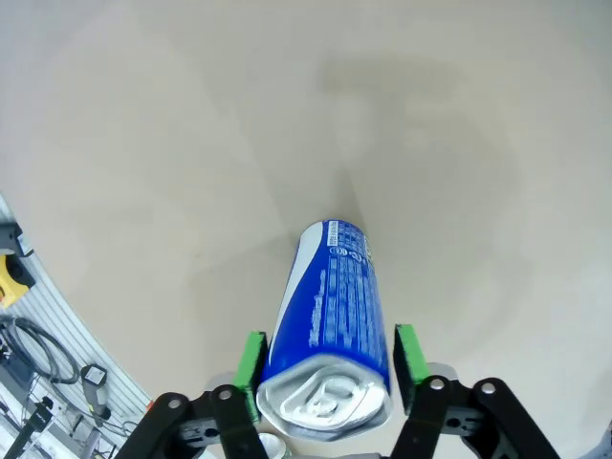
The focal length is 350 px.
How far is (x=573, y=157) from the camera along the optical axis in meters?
0.189

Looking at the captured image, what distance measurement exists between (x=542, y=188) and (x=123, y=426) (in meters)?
0.832

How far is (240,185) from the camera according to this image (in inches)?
8.98

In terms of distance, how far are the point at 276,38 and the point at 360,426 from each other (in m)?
0.205

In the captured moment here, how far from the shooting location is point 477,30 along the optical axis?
0.541 ft

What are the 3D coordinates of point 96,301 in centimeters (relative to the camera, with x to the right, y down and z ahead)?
(-20.7, 6.6, 29.5)

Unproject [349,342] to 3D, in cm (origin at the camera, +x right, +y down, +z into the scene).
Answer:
(1.5, 3.6, 11.1)

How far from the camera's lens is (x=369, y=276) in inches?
6.64

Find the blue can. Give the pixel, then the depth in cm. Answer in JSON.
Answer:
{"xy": [329, 316], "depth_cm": 12.3}

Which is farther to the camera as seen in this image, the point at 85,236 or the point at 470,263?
the point at 85,236

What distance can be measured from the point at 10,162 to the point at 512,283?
0.461 metres

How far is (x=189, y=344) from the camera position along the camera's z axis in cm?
30.3

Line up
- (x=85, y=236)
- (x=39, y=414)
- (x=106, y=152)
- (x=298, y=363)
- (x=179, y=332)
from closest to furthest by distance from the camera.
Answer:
1. (x=298, y=363)
2. (x=106, y=152)
3. (x=85, y=236)
4. (x=179, y=332)
5. (x=39, y=414)

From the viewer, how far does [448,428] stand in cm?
9.1

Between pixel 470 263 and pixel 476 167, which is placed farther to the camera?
pixel 470 263

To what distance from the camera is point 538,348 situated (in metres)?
0.266

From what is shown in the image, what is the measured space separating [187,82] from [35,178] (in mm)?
179

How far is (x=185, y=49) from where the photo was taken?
18.9cm
